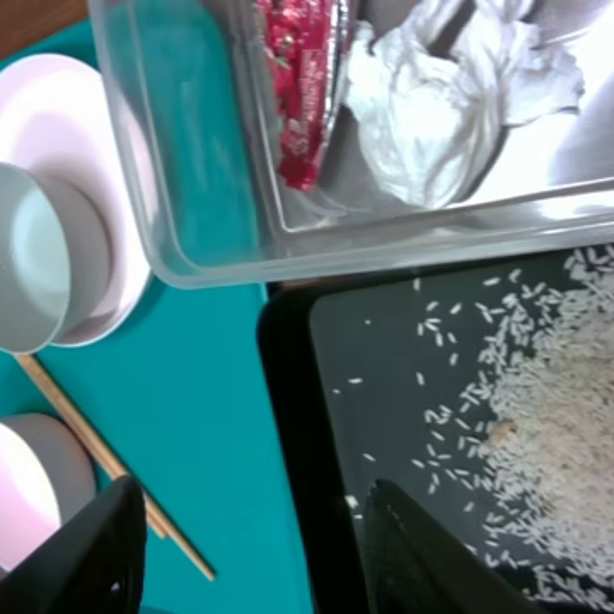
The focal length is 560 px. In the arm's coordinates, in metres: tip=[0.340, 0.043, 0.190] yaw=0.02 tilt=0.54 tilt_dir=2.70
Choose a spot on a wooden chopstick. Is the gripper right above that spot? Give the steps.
Wooden chopstick: at (38, 374)
Spot straight below the gripper: (448, 308)
Gap right in the picture ≈ -0.288 m
Gap up in the picture ≈ -0.078 m
Picture right, in the arm's axes = (cos(yaw), sin(yaw)) = (cos(0.02), sin(0.02)) = (1.000, 0.020)
Picture up, in the arm's axes = (-sin(yaw), cos(yaw)) = (-0.020, 1.000)
Move = gap right × picture right + gap up × picture up = -0.288 × (1.000, 0.020) + (-0.078) × (-0.020, 1.000) = (-0.286, -0.084) m
Target = tip + move = (0.340, 0.043) + (-0.286, -0.084) = (0.054, -0.041) m
Distance to move = √((-0.286)² + (-0.084)²) = 0.298 m
Lined up (within 0.02 m)? 0.298 ≥ 0.02, so no
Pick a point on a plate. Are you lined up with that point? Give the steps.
Plate: at (38, 128)
Spot straight below the gripper: (448, 308)
Gap right in the picture ≈ -0.273 m
Gap up in the picture ≈ 0.097 m
Picture right, in the arm's axes = (cos(yaw), sin(yaw)) = (cos(0.02), sin(0.02)) = (1.000, 0.020)
Picture up, in the arm's axes = (-sin(yaw), cos(yaw)) = (-0.020, 1.000)
Move = gap right × picture right + gap up × picture up = -0.273 × (1.000, 0.020) + 0.097 × (-0.020, 1.000) = (-0.275, 0.092) m
Target = tip + move = (0.340, 0.043) + (-0.275, 0.092) = (0.065, 0.135) m
Distance to move = √((-0.275)² + 0.092²) = 0.290 m
Lined up (within 0.02 m)? 0.290 ≥ 0.02, so no
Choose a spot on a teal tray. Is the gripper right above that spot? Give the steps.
Teal tray: at (166, 386)
Spot straight below the gripper: (448, 308)
Gap right in the picture ≈ -0.172 m
Gap up in the picture ≈ -0.070 m
Picture right, in the arm's axes = (cos(yaw), sin(yaw)) = (cos(0.02), sin(0.02)) = (1.000, 0.020)
Picture up, in the arm's axes = (-sin(yaw), cos(yaw)) = (-0.020, 1.000)
Move = gap right × picture right + gap up × picture up = -0.172 × (1.000, 0.020) + (-0.070) × (-0.020, 1.000) = (-0.171, -0.073) m
Target = tip + move = (0.340, 0.043) + (-0.171, -0.073) = (0.169, -0.030) m
Distance to move = √((-0.171)² + (-0.073)²) = 0.186 m
Lined up (within 0.02 m)? 0.186 ≥ 0.02, so no
